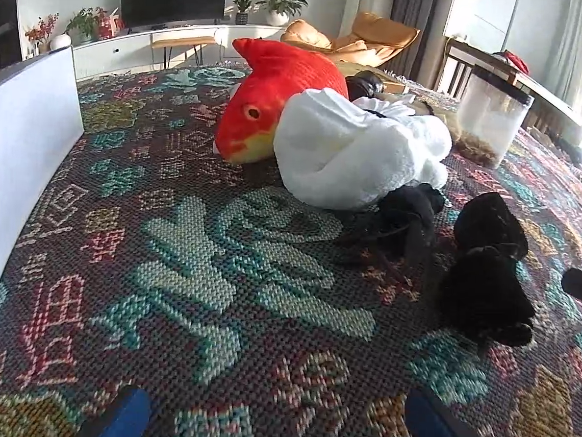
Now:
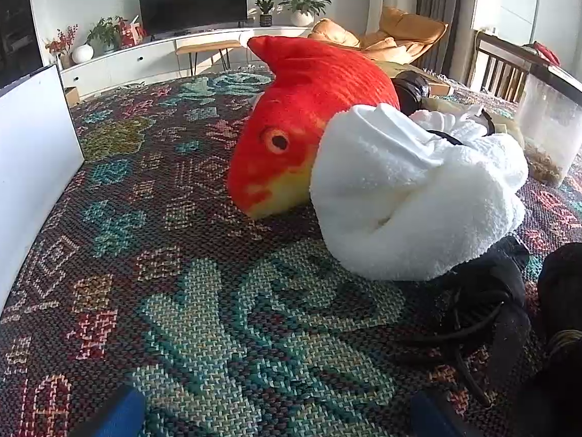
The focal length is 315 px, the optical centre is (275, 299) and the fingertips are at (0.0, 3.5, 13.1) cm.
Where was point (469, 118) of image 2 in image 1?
[401, 103]
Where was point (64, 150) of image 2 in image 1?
[70, 121]
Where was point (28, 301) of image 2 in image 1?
[43, 229]
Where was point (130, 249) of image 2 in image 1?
[133, 191]
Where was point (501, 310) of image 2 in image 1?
[412, 225]
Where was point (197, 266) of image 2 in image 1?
[187, 200]
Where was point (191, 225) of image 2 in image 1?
[181, 176]
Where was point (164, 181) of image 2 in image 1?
[158, 146]
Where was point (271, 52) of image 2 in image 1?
[250, 51]
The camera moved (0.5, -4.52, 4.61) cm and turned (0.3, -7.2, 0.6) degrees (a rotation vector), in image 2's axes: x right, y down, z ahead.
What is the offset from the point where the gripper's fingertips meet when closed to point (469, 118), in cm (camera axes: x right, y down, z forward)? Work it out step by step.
Same point in image 1: (401, 103)
Lens distortion: too large to triangulate
Depth by eye ≈ 14.4 cm
Right of the camera ≈ 12.0 cm
Down from the camera ≈ -11.2 cm
Offset = (right, down, depth) - fingertips = (12.0, -11.2, 14.4) - (0.0, 3.5, 13.1) = (12.0, -14.7, 1.3) cm
Would the fingertips close on that exact spot? no
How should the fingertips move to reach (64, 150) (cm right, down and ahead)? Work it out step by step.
Same point in image 1: (70, 121)
Lens distortion: too large to triangulate
Depth by eye ≈ 19.0 cm
Right of the camera ≈ -17.0 cm
Down from the camera ≈ -12.0 cm
Offset = (right, down, depth) - fingertips = (-17.0, -12.0, 19.0) - (0.0, 3.5, 13.1) = (-17.0, -15.5, 5.9) cm
Would the fingertips close on that exact spot? no
